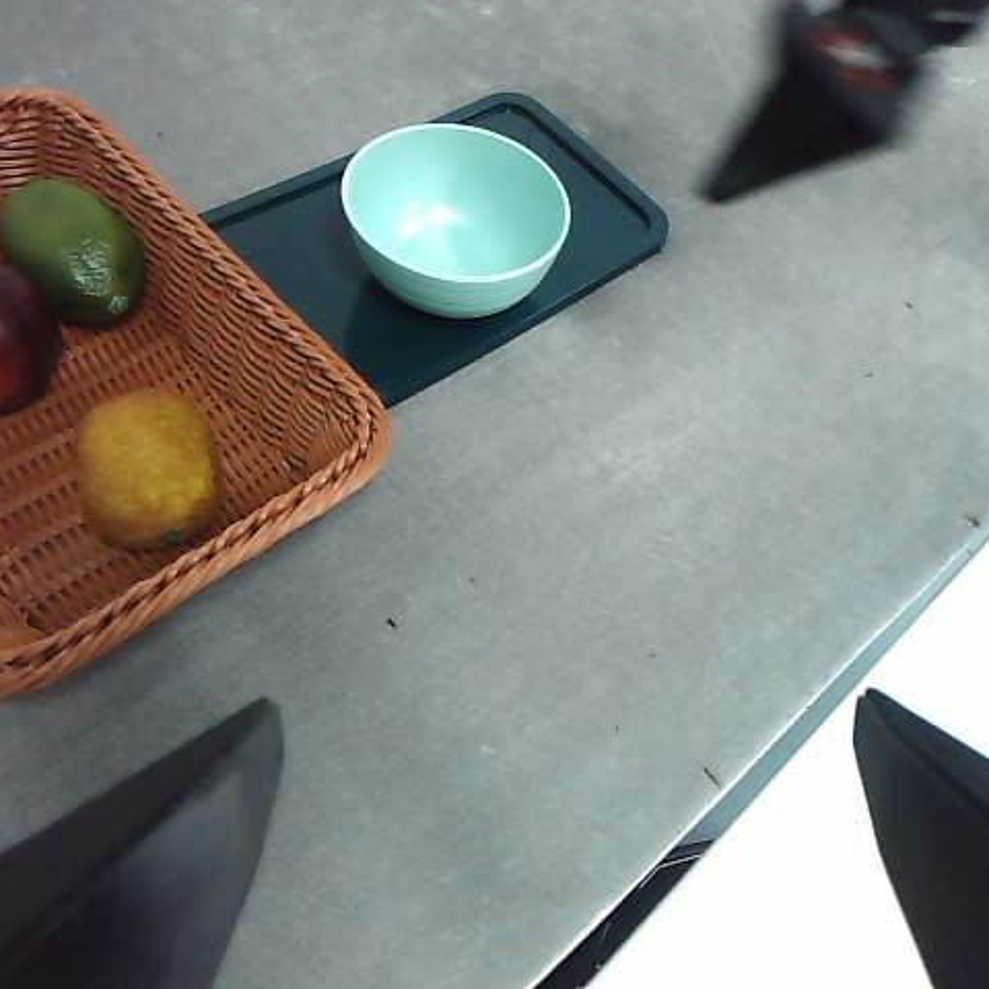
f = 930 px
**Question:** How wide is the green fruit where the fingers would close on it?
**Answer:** Approximately 48 mm.

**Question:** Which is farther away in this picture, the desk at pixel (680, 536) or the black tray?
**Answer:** The black tray, by depth.

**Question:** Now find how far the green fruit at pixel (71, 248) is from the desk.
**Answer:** That's roughly 319 mm.

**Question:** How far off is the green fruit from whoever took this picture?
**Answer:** Around 430 mm.

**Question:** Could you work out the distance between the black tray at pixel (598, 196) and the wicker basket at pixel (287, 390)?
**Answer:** I'd say 268 mm.

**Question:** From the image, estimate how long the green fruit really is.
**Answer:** About 74 mm.

